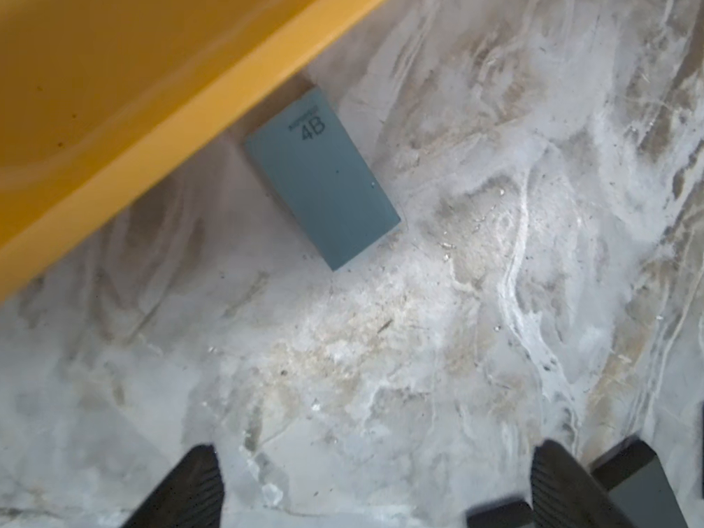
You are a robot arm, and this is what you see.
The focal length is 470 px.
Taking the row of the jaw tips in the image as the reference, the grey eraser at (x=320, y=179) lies above it.
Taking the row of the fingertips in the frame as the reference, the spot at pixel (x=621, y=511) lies below it.
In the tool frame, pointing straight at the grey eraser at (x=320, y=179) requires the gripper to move up.
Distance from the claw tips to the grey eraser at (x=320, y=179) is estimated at 70 mm.
